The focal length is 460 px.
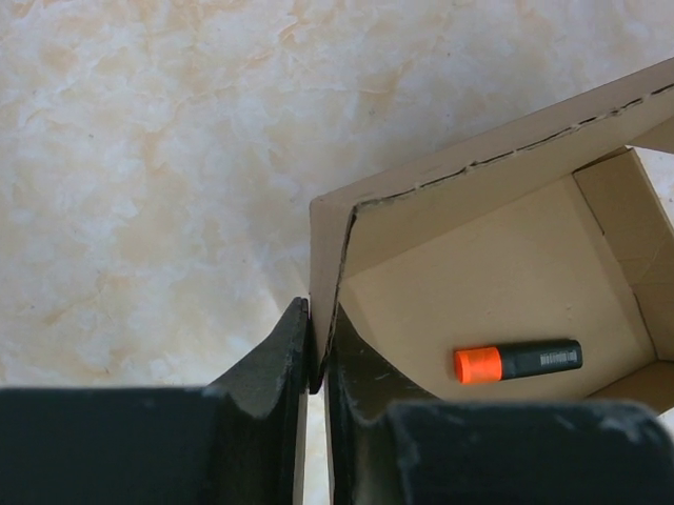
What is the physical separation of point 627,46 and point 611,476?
0.500 metres

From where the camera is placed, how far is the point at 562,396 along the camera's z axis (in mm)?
390

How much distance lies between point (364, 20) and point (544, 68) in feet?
0.541

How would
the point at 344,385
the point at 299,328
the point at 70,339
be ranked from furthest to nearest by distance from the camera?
1. the point at 70,339
2. the point at 299,328
3. the point at 344,385

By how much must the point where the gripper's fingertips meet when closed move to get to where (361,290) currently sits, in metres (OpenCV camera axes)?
(0.027, 0.012, 0.226)

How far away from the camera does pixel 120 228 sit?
0.356 m

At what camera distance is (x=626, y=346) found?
0.400 metres

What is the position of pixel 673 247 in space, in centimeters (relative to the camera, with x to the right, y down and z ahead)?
(25.1, -0.4, 34.8)

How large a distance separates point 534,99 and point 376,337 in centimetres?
25.0

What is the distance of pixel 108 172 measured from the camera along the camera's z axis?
35.8cm

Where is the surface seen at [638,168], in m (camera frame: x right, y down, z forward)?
(0.223, -0.062, 0.344)

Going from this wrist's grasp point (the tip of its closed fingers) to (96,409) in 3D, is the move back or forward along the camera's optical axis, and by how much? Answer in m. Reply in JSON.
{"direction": "back", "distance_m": 0.117}

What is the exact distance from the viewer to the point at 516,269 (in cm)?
39.3

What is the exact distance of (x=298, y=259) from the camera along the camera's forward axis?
0.371 metres

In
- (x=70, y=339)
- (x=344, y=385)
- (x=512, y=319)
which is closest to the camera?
(x=344, y=385)

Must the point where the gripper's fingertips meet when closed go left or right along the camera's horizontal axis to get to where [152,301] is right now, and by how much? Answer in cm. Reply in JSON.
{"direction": "left", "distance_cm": 14.1}

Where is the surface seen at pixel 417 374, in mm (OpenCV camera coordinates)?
(66, 100, 377)

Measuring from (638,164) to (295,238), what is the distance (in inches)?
10.40

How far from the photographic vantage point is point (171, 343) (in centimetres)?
35.6

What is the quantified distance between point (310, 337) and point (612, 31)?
0.447 metres

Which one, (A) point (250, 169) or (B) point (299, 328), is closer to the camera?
(B) point (299, 328)

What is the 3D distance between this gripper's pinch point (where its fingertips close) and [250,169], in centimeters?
24.8

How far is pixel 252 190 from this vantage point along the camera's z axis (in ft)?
1.216

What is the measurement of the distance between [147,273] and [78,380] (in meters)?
0.099

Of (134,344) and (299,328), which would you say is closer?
(299,328)

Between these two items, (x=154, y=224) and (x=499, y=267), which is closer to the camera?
(x=154, y=224)

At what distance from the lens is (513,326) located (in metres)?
0.390
